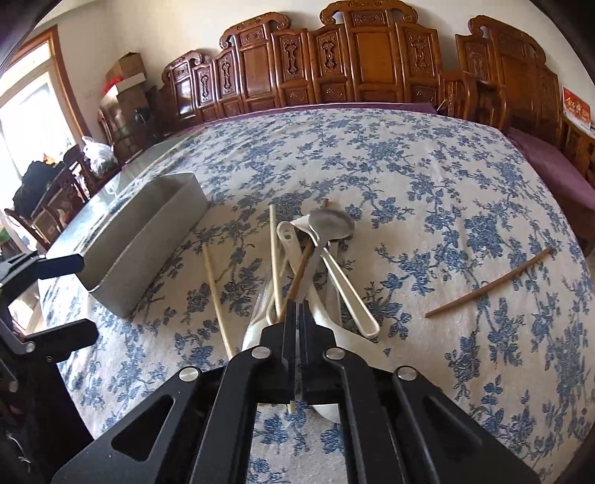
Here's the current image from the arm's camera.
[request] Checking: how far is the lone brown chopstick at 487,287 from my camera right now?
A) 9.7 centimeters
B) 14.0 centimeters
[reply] B
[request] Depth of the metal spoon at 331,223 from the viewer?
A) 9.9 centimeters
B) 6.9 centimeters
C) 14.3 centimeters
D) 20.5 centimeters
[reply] D
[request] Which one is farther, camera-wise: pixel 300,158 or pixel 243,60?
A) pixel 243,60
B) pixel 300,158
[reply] A
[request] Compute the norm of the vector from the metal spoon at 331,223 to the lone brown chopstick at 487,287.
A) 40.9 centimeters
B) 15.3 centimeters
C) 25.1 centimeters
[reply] B
